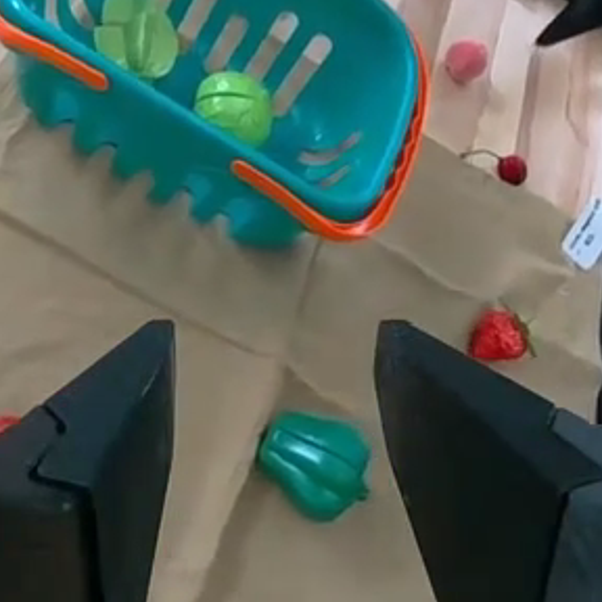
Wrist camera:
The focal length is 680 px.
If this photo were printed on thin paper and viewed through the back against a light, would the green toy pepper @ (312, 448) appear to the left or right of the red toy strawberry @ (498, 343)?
Right.
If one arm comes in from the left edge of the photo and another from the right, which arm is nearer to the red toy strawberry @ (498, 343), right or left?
Right.
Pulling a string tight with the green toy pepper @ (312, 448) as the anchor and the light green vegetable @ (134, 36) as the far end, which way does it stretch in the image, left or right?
Left.
